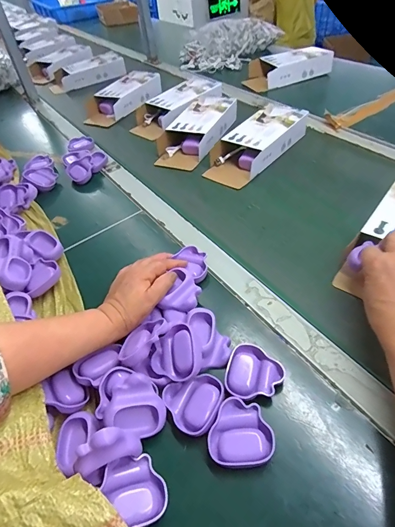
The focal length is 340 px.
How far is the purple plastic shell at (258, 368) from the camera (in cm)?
38.5
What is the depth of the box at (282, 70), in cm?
96.6
